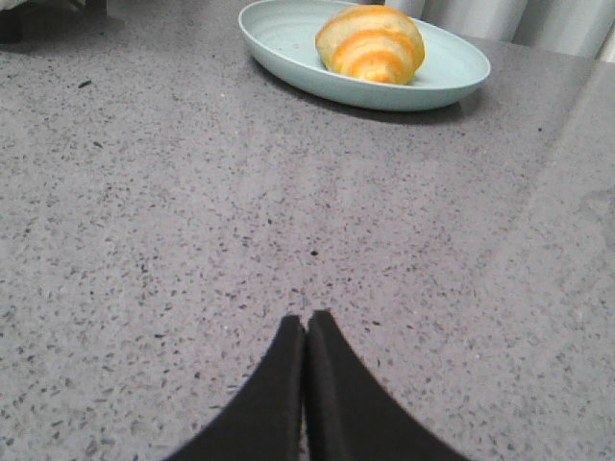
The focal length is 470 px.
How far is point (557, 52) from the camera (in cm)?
58.7
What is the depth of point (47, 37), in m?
0.341
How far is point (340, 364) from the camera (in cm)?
8.7
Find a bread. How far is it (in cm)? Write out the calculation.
Pixel: (370, 42)
Endpoints: (319, 31), (424, 52)
Size in pixels = √((424 − 319)² + (52 − 31)²) = 107 px
Real size ≈ 8.1 cm
Distance from the camera = focal length × real size ÷ size in pixels = 470 × 8.1 ÷ 107 = 35.6 cm
